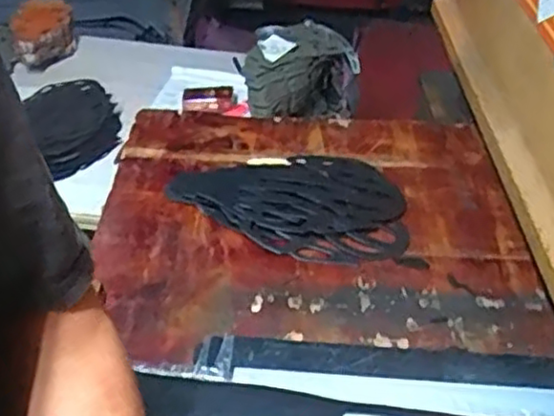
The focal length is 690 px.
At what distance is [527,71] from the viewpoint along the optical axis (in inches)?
28.55

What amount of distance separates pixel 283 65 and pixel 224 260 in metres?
0.448

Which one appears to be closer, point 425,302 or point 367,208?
point 425,302

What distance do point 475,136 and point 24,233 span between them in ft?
2.391

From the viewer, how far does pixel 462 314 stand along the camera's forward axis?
0.690m

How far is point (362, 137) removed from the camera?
0.957 meters

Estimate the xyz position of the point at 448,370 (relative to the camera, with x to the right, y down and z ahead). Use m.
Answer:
(0.153, 0.145, 0.613)

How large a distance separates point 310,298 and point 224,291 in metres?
0.087

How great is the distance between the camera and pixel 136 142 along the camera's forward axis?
912 millimetres

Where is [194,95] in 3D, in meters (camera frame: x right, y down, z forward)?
(-0.147, -0.201, 1.237)

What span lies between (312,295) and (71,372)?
36.7 centimetres

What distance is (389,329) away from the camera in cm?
67.5

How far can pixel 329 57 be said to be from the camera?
3.864 ft

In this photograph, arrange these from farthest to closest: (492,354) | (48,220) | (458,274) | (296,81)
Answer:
1. (296,81)
2. (458,274)
3. (492,354)
4. (48,220)

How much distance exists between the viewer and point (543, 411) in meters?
0.555

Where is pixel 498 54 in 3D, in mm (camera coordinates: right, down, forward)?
(264, -183, 818)

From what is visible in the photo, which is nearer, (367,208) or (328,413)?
(328,413)

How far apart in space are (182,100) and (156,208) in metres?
0.472

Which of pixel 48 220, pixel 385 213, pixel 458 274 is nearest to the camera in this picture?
pixel 48 220

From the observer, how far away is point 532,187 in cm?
69.0

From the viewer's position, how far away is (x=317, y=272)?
28.53 inches

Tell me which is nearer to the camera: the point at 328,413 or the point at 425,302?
the point at 328,413

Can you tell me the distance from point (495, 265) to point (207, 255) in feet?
1.017
